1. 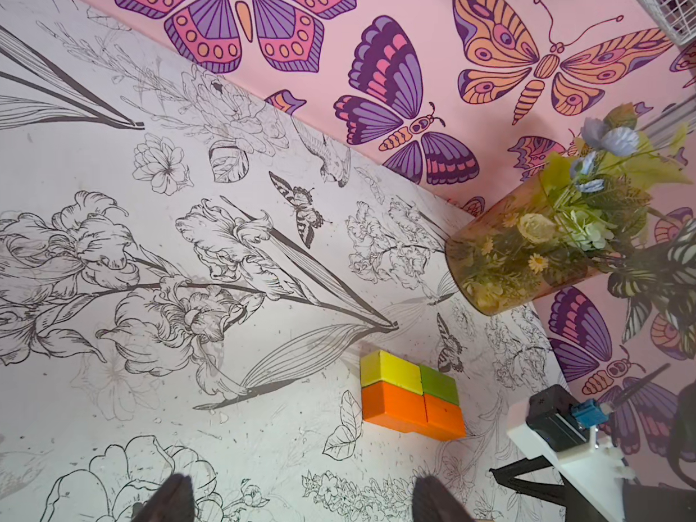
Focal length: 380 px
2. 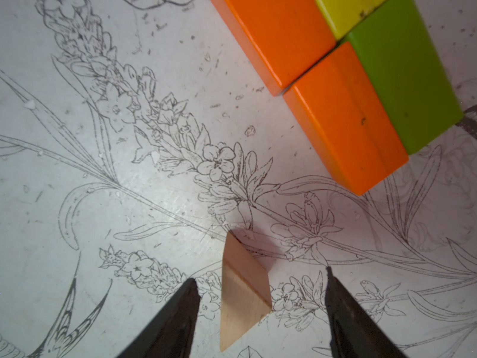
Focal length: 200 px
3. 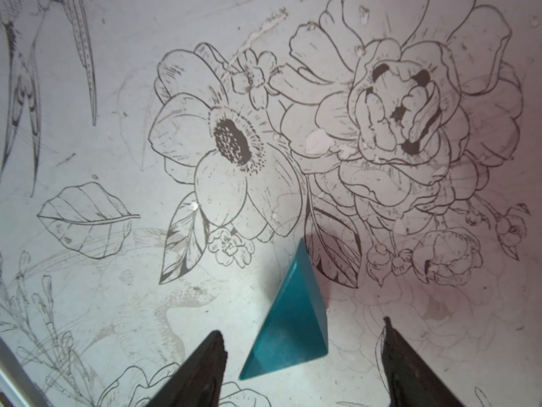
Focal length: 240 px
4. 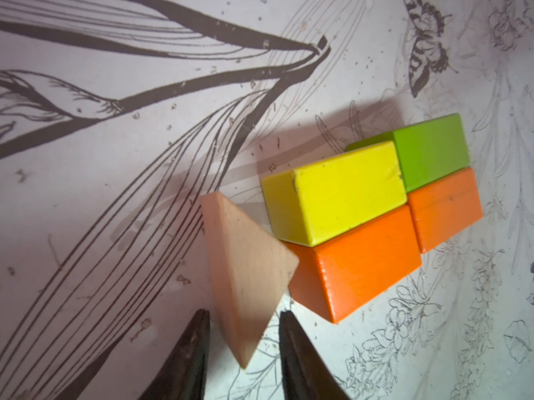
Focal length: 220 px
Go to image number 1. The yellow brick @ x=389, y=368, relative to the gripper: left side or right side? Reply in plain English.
To center on the yellow brick @ x=389, y=368, the arm must translate right.

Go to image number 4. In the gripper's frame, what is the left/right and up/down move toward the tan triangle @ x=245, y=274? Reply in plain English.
The horizontal and vertical correction to target the tan triangle @ x=245, y=274 is 0.0in to the left and 1.2in up.

